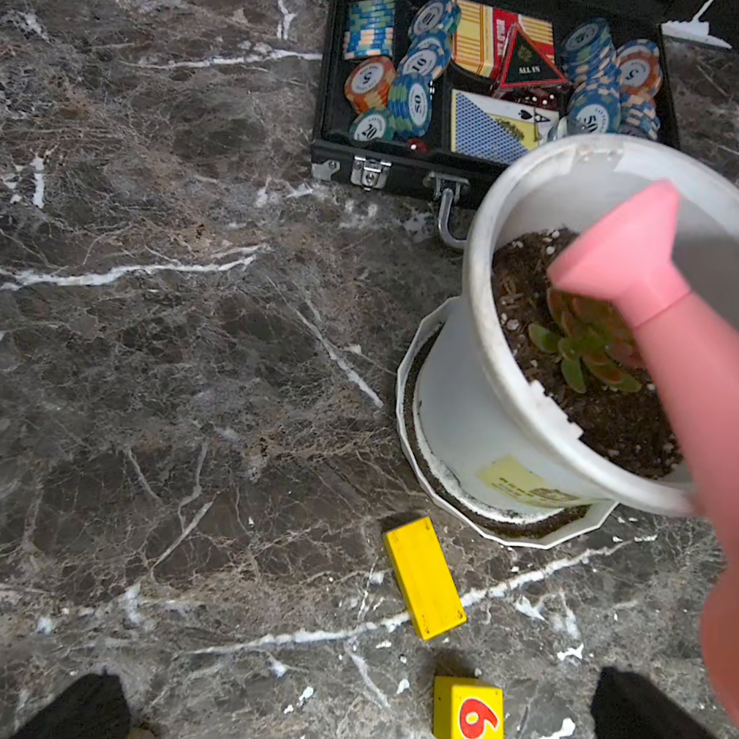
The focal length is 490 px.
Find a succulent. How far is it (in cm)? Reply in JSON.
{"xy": [592, 344], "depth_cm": 23.6}
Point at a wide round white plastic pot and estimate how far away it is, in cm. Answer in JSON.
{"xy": [514, 462], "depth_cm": 23.3}
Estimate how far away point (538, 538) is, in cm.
31.1
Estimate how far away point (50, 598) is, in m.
0.26
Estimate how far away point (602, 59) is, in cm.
40.8
